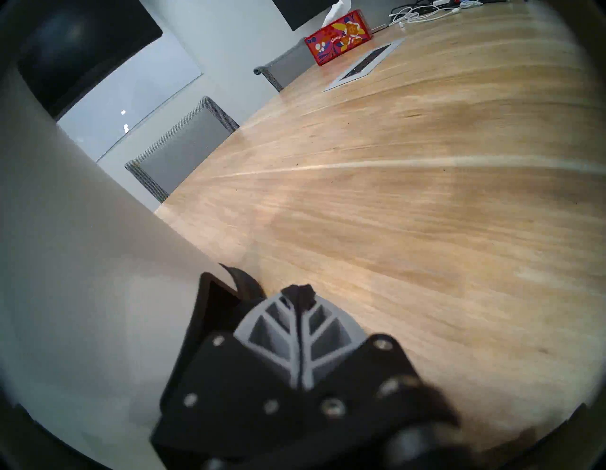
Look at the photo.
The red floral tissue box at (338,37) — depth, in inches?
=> I'd estimate 30.0 inches.
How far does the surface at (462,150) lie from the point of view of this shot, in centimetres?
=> The surface at (462,150) sits about 14.3 centimetres away.
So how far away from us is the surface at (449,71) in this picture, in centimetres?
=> Somewhere near 23.0 centimetres.
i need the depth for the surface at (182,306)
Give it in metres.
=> It's about 0.097 metres away.
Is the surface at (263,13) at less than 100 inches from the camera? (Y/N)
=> Y.
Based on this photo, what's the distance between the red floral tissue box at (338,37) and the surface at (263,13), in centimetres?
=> About 151.9 centimetres apart.
